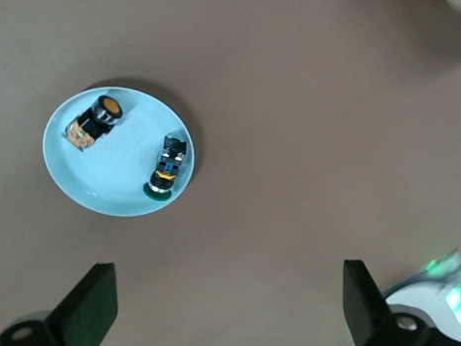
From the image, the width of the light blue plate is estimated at 18.4 centimeters.
